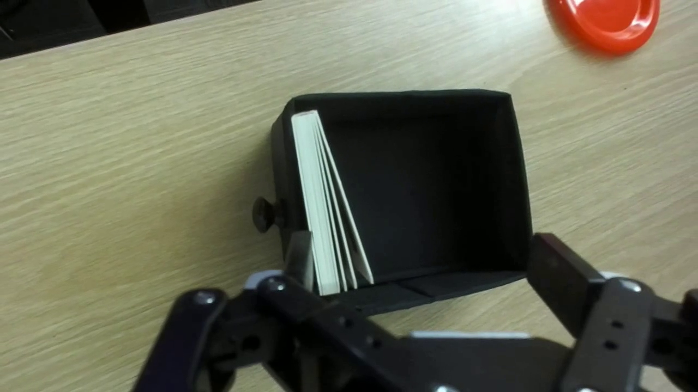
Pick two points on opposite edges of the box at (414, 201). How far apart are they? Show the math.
Real size ≈ 18.9 cm
Edge pixels: (255, 206), (528, 199)
Apparent size = sqrt((528 - 255)^2 + (206 - 199)^2) = 273 px
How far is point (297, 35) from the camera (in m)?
0.308
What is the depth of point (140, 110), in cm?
27.2
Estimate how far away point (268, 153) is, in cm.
29.6
